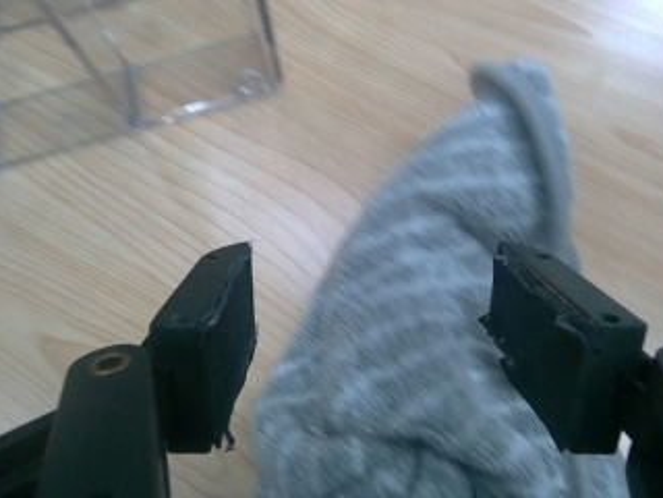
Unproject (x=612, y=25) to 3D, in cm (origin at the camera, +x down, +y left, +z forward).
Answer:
(-12.2, -15.3, 24.3)

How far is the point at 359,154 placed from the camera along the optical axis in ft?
0.733

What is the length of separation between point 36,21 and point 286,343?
25.2 cm

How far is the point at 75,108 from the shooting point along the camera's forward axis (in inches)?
9.66

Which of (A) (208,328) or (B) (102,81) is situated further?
(B) (102,81)

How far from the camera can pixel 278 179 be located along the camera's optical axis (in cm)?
22.1

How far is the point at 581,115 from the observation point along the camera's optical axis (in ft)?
0.734

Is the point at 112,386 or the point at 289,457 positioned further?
the point at 289,457

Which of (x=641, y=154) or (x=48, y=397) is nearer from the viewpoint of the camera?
(x=48, y=397)

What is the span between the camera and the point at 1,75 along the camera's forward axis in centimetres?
25.8

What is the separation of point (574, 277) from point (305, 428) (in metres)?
0.114

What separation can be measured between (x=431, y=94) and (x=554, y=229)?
0.099 metres

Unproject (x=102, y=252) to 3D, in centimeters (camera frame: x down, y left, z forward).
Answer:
(0.1, 10.8, 21.3)

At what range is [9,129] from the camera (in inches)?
9.59

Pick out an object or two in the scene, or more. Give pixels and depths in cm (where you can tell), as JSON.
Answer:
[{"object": "rack", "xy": [104, 71], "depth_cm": 25.4}, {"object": "sock", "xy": [436, 343]}]

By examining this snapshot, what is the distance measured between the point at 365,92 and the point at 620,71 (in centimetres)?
13.3

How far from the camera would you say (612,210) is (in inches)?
8.05

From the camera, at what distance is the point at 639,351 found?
69mm
